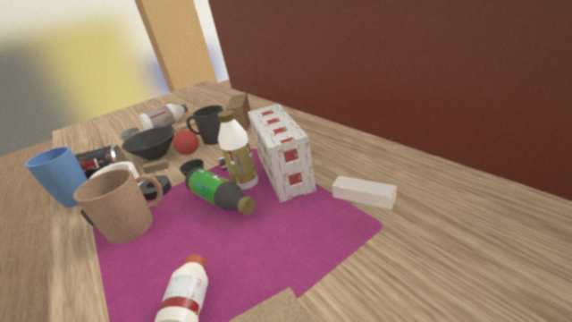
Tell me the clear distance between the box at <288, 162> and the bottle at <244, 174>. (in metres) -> 0.02m
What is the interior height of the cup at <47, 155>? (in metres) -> 0.12m
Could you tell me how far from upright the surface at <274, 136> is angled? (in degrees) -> 90°
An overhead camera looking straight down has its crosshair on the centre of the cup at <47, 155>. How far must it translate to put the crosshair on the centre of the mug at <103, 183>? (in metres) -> 0.23m
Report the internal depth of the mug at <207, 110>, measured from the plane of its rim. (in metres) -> 0.08m
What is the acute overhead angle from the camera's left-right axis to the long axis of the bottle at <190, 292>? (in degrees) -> 89°
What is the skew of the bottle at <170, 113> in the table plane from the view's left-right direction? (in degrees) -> 43°
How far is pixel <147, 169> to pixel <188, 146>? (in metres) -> 0.11m
